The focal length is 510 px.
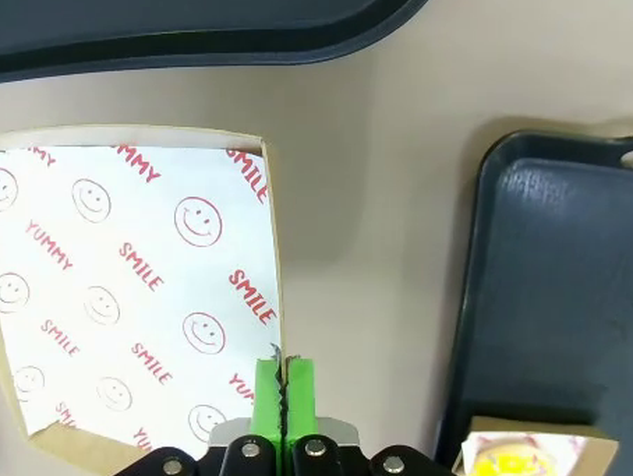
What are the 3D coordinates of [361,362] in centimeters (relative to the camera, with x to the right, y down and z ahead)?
(3.4, 9.1, 36.5)

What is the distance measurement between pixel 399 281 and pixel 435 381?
88mm

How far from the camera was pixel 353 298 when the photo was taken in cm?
34.8

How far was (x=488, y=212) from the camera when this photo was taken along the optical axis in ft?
1.01

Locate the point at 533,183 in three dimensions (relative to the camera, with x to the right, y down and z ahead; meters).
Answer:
(0.139, -0.035, 0.304)

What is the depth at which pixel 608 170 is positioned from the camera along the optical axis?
0.966 feet

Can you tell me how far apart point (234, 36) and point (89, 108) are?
0.393 ft

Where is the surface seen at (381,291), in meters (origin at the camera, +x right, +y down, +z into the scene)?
(0.045, 0.036, 0.344)

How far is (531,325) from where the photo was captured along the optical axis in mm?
336

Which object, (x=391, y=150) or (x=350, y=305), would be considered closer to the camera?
(x=391, y=150)

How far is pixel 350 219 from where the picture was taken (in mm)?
328

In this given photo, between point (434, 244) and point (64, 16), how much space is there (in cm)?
29.9

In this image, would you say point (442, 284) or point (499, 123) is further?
point (442, 284)

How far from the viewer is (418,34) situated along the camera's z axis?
286 mm

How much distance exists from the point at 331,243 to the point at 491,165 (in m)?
0.12

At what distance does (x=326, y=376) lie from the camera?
1.220 ft

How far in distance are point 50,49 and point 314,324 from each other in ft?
0.90

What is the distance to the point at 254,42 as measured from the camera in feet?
0.94

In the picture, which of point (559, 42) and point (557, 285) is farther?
point (557, 285)

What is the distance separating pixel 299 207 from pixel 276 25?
11.6cm

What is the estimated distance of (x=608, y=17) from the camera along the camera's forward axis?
0.26m
